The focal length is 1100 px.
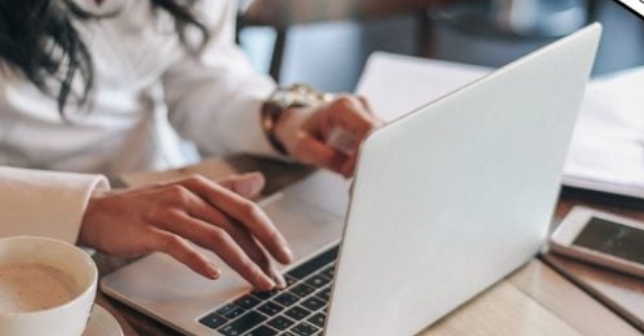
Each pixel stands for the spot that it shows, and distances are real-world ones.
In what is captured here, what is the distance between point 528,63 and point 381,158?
0.64 feet

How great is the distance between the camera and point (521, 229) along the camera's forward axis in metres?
1.06

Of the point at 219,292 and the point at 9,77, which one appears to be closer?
the point at 219,292

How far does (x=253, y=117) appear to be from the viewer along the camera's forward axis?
1.37 metres

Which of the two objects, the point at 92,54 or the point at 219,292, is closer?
the point at 219,292

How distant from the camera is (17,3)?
1.26 m

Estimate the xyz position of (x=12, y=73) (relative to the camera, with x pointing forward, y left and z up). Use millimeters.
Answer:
(1308, 374, 114)

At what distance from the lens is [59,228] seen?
1.03 metres

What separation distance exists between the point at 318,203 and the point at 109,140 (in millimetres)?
411

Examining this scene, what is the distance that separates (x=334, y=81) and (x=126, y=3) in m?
1.84

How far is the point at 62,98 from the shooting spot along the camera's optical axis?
4.44 feet

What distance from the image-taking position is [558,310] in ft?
3.41

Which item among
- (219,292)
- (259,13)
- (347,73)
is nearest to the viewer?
(219,292)

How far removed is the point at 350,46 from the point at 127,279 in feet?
8.09

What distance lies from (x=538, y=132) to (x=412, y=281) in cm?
19

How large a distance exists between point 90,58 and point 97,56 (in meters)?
0.02

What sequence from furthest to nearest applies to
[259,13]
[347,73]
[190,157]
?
[347,73]
[190,157]
[259,13]

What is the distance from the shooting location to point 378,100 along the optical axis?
1.40 m

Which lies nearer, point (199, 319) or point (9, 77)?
point (199, 319)

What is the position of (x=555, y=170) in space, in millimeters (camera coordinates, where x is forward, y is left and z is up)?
(1076, -227, -2)

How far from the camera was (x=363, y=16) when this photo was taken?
1.91 metres

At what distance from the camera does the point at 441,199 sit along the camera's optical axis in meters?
0.89

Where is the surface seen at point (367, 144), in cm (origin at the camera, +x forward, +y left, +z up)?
(76, -3, 2)
